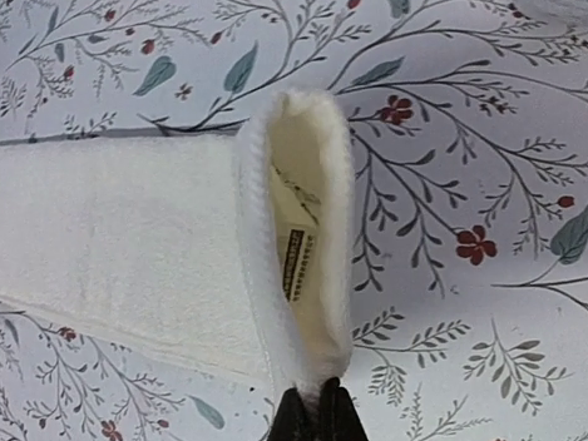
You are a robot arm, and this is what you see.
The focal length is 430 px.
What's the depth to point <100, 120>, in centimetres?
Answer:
approximately 26.2 centimetres
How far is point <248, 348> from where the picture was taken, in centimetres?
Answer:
approximately 21.7 centimetres
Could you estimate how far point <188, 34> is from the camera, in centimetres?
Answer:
approximately 24.4 centimetres
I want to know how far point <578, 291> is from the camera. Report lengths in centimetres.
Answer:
approximately 16.8 centimetres
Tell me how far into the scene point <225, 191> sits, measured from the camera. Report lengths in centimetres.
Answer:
approximately 22.5 centimetres
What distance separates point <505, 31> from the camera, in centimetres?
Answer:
approximately 18.4 centimetres
